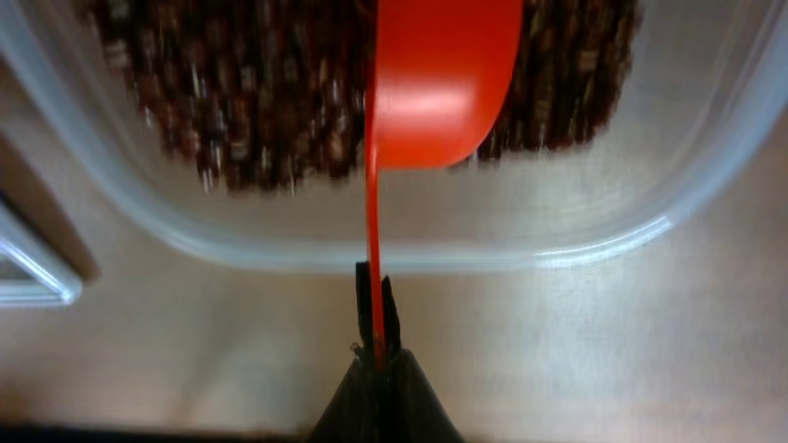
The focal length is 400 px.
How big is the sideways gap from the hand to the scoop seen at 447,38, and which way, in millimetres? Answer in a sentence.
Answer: The TCP must translate sideways to align with the scoop seen at 447,38, by 11mm to the right.
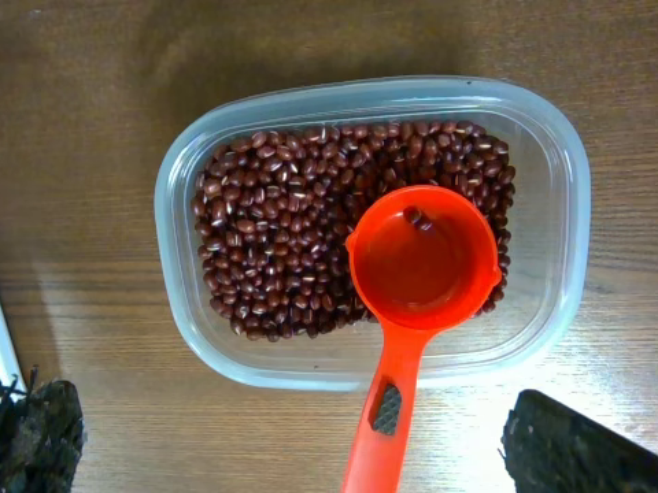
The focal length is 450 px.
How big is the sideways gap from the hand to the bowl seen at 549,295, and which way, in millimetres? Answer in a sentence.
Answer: The TCP must translate sideways to align with the bowl seen at 549,295, by 96mm to the right.
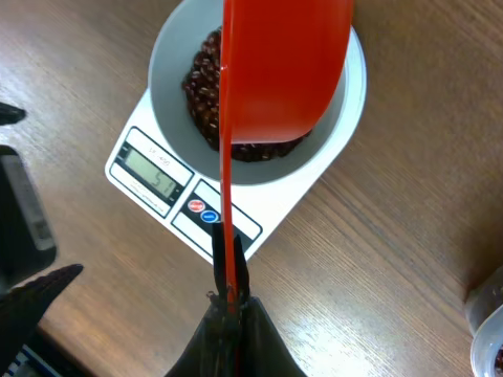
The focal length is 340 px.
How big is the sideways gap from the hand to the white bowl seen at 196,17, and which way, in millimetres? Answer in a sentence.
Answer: The TCP must translate sideways to align with the white bowl seen at 196,17, by 30mm to the left.
